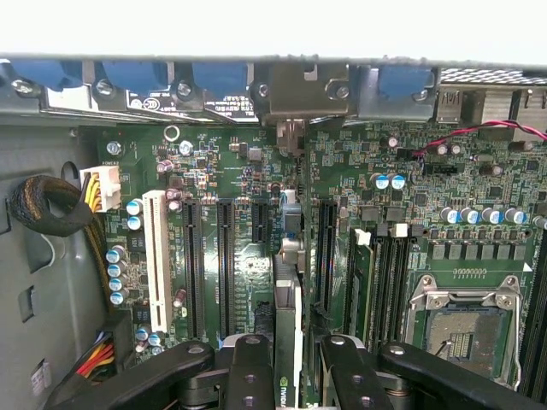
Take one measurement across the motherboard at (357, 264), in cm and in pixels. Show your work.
True size ≈ 27.1 cm
Opposite edges: (109, 267), (537, 262)
Size in pixels = √((537 - 109)² + (267 - 262)²) = 428 px
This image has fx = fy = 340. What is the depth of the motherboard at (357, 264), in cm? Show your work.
Distance from the camera = focal length × true size / size in pixels = 340 × 27.1 / 428 = 21.5 cm
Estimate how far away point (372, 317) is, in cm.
21.9
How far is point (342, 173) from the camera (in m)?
0.201
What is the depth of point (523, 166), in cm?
20.2
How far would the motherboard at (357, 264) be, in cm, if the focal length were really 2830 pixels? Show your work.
Distance from the camera = focal length × true size / size in pixels = 2830 × 27.1 / 428 = 179.2 cm
